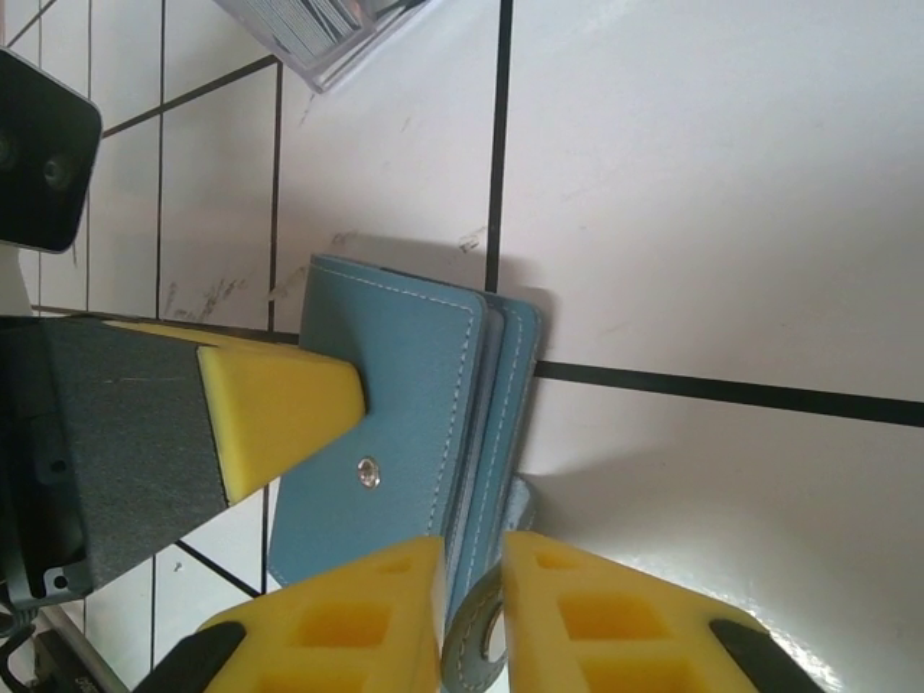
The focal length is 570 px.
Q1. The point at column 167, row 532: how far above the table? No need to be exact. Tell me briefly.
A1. It's 6 cm up.

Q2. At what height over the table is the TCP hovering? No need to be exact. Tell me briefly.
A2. The drop is 4 cm.

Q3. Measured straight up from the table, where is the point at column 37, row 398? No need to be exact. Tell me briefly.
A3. It's 8 cm up.

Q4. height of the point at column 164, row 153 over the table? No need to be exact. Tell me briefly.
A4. Its height is 0 cm.

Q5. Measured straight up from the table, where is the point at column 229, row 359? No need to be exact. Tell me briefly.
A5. Its height is 5 cm.

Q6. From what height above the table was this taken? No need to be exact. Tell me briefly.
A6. It's 11 cm up.

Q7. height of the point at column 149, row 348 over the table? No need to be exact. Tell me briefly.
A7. Its height is 6 cm.

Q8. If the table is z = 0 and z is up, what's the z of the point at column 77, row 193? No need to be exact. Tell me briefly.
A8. It's 6 cm up.

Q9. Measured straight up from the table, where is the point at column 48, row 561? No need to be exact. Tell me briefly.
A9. Its height is 8 cm.

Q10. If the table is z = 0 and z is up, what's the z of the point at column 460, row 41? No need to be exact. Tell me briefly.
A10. Its height is 0 cm.

